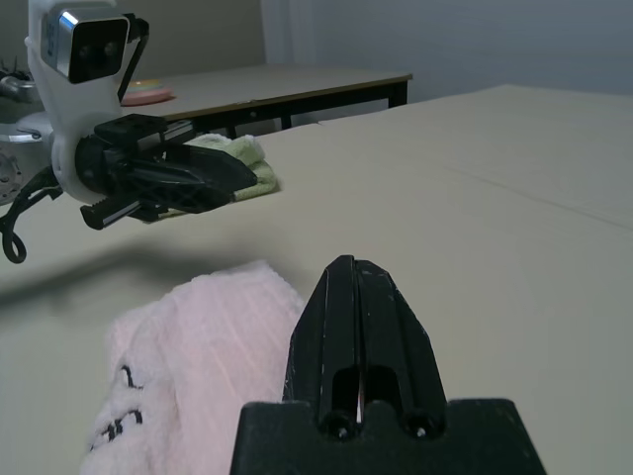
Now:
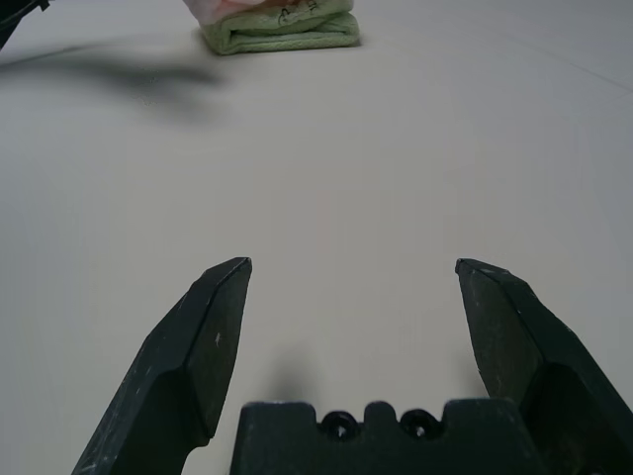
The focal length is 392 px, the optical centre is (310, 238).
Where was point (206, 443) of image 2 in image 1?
on the gripper
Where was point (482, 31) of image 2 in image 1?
[388, 153]
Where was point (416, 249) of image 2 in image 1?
hidden
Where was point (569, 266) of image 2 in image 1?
hidden
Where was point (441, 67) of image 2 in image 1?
[355, 199]
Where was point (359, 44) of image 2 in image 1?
[277, 189]
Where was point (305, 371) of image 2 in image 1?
out of view
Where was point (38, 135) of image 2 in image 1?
out of view
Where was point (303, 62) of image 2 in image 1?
[224, 216]
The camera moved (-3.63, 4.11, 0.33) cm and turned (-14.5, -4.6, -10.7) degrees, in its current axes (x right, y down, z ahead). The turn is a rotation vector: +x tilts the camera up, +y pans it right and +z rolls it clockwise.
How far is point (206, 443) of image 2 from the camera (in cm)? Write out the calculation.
Same point in image 1: it moves with the camera, so can't triangulate
Estimated depth ≈ 8.9 cm
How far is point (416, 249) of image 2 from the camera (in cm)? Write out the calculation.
Same point in image 1: hidden, so can't triangulate
Estimated depth ≈ 20.4 cm
